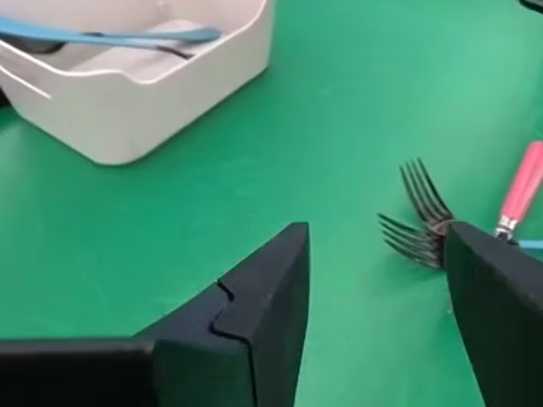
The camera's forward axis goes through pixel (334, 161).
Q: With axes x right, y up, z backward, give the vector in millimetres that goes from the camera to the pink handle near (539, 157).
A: 154, 3, -359
